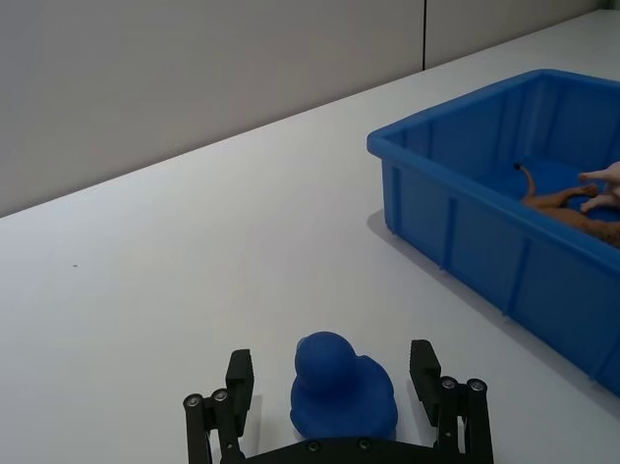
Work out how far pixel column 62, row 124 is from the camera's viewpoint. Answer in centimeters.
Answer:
Estimated at 37 cm.
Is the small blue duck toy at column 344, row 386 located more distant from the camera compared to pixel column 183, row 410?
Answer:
No.
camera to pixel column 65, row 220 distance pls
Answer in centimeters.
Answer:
34 cm.
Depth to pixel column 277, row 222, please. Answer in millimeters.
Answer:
It's 304 mm away.
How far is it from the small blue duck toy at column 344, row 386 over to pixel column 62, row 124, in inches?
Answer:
They're about 15 in apart.
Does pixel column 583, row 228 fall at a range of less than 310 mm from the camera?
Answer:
Yes.
